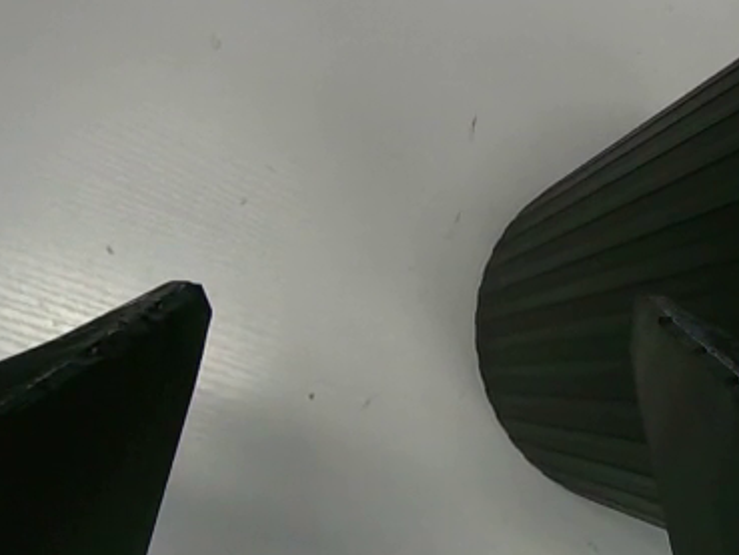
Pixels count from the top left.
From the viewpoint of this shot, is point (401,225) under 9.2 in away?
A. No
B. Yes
A
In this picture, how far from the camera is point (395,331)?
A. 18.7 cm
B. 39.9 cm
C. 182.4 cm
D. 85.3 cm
B
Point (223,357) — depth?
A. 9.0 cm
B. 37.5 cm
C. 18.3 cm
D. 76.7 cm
B
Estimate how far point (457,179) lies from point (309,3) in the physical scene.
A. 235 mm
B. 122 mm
B
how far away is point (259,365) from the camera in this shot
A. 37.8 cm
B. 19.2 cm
A
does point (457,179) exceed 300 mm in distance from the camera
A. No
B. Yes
B
